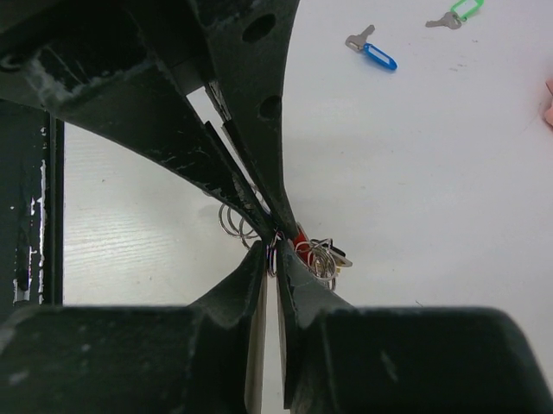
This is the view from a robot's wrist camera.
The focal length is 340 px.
Estimate the camera's range to point 292,122. Answer in a sentence. Point 292,122 sits about 35.3 cm away.
What's the distance to point 217,161 from the camera position? Answer in a sentence. The depth is 10.3 cm.
Point 334,86 — depth? Tell me briefly. Looks like 37.6 cm.
